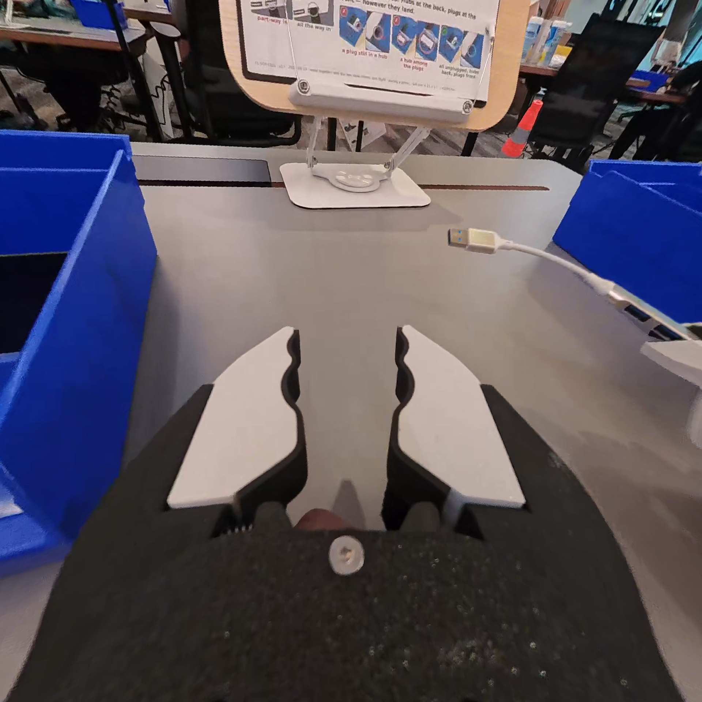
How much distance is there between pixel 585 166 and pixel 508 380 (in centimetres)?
398.7

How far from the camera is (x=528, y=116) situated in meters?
1.469

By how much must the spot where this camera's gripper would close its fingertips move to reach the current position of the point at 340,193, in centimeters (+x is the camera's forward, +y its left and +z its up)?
(31.0, 1.4, 23.4)

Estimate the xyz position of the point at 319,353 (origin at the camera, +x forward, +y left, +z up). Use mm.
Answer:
(251, 27, -2)

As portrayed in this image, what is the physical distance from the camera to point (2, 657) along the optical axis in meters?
0.125

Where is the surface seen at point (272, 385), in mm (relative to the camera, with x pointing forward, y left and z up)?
(91, 24, -11)

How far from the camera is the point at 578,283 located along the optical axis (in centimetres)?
36.8

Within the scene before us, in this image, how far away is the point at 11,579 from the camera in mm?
140

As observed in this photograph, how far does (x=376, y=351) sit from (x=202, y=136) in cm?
258.4

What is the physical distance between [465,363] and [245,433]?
22.7cm

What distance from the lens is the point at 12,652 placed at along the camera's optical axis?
4.95 inches

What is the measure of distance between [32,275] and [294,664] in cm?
24.2

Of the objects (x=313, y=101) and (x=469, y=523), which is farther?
(x=313, y=101)

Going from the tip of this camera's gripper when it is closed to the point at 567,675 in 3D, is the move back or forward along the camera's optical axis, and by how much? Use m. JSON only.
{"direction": "back", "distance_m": 0.106}

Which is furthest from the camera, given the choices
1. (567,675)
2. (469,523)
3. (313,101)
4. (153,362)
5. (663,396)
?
(313,101)

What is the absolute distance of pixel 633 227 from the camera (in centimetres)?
33.2

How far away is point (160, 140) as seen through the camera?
2055mm

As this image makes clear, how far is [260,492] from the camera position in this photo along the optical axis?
65 mm

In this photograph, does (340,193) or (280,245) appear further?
(340,193)

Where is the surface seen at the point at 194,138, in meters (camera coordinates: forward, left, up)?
(1.867, 0.991, 1.346)

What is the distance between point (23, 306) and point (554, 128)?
319.2 cm

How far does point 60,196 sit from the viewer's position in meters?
0.257

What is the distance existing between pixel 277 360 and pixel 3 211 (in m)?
0.335

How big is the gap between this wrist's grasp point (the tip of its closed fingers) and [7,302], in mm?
215

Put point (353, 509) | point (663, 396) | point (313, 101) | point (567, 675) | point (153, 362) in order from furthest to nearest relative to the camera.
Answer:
point (313, 101), point (663, 396), point (153, 362), point (353, 509), point (567, 675)

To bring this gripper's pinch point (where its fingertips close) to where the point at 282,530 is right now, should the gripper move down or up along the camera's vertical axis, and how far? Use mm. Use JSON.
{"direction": "down", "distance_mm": 43}

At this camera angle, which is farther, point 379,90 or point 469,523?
point 379,90
